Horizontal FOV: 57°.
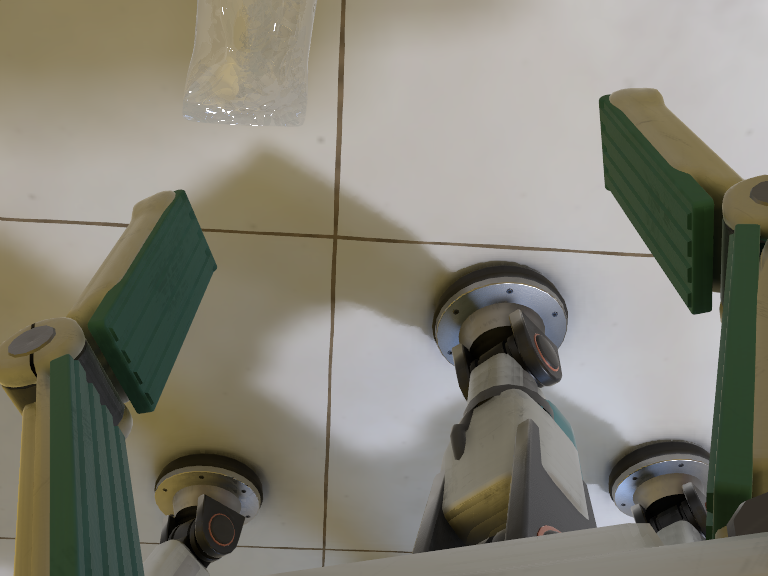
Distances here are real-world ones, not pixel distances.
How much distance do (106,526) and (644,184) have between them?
116mm

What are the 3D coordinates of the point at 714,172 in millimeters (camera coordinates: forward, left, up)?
(126, -59, 20)

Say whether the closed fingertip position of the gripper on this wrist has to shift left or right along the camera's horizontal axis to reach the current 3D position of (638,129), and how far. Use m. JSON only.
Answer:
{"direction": "right", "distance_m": 0.051}

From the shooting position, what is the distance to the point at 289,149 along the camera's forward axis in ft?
1.44

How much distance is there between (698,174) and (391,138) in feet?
1.05

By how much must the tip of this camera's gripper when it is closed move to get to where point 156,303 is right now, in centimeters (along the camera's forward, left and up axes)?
(-1.7, 5.2, -2.2)

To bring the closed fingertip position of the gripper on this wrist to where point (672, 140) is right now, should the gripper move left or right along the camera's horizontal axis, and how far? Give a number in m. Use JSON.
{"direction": "right", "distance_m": 0.054}

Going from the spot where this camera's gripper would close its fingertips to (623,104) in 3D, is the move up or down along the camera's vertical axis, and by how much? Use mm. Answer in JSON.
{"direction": "up", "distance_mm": 22}

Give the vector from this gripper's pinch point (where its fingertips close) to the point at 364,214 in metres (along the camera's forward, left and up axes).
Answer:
(0.300, 0.015, 0.030)

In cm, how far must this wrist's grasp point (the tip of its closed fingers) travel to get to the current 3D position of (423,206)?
29.9

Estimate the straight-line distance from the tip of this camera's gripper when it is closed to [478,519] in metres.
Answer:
0.21

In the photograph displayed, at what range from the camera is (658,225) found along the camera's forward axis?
0.14m

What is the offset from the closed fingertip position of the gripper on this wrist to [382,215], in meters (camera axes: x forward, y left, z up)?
(0.301, 0.004, 0.029)

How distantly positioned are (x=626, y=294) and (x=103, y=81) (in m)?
0.38

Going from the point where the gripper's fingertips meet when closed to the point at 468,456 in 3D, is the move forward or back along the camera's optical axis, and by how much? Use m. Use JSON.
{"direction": "forward", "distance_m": 0.191}

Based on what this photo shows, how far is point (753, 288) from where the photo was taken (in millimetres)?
99

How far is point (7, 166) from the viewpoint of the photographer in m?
0.45

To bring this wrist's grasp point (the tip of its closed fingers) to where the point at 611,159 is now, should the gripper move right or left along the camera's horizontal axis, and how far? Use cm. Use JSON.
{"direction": "right", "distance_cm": 5.1}

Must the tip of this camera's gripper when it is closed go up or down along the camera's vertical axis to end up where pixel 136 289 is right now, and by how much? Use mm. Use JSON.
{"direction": "down", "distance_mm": 19}

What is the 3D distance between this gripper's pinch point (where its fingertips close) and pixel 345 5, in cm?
25.2
